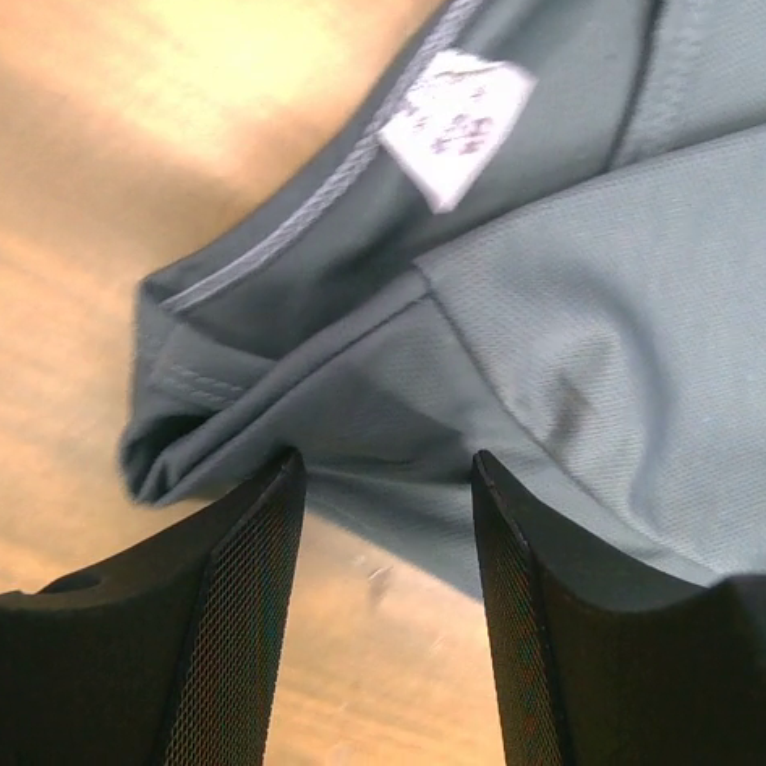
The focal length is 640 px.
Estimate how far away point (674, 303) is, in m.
0.162
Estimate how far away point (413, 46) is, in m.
0.132
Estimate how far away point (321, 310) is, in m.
0.144
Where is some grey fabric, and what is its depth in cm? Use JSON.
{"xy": [677, 332], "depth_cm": 16.4}
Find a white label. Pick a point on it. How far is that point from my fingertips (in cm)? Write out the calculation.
Where the fingertips would meet: pixel (383, 465), depth ≈ 14.9 cm
White label: pixel (459, 114), depth ≈ 13.8 cm
Forward = object depth - fingertip depth = 13.8 - 14.9 = -1.1 cm
Right of the fingertips ≈ 1.7 cm
Down from the fingertips ≈ -7.8 cm
Total distance = √(forward² + right² + down²) = √((-1.1)² + 1.7² + (-7.8)²) = 8.1 cm
